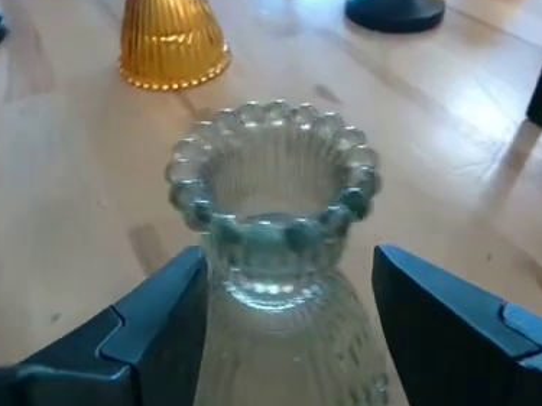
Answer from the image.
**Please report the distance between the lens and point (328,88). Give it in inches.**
10.4

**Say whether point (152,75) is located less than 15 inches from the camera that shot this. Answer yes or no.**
Yes.

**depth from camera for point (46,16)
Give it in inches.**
13.7

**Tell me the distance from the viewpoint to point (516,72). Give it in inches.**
10.6

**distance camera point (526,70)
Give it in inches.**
10.7

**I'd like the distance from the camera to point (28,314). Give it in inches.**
6.5

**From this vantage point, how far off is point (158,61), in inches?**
10.2

